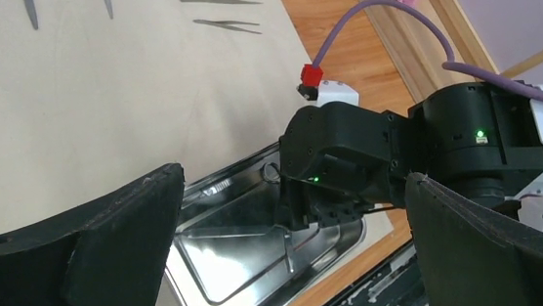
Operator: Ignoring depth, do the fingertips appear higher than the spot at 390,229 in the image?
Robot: Yes.
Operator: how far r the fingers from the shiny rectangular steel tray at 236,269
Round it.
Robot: The shiny rectangular steel tray at 236,269 lies roughly 0.31 m from the fingertips.
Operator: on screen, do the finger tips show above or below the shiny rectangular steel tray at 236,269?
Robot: In the picture, the finger tips are above the shiny rectangular steel tray at 236,269.
